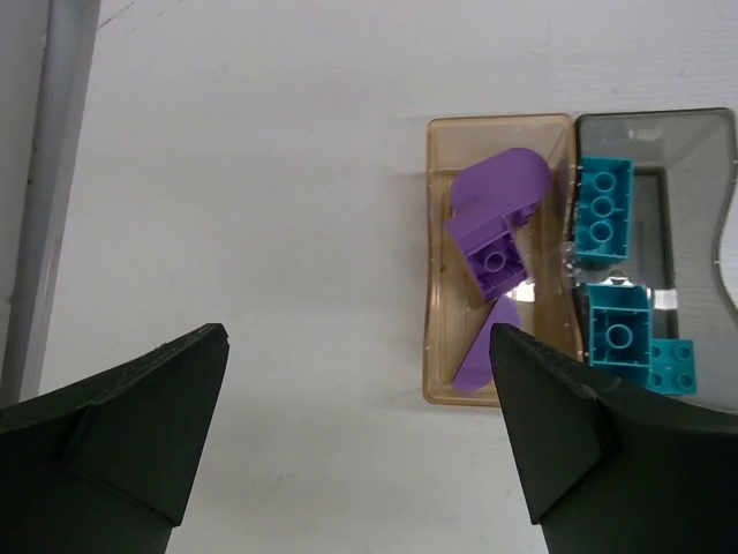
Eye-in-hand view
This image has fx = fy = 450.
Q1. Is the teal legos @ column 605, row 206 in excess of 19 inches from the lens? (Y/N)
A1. N

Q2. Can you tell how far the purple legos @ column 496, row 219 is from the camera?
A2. 10.4 inches

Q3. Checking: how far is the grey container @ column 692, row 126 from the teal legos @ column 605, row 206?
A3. 3.8 inches

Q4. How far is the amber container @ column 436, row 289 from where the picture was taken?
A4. 12.1 inches

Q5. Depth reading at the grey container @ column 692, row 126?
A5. 11.7 inches

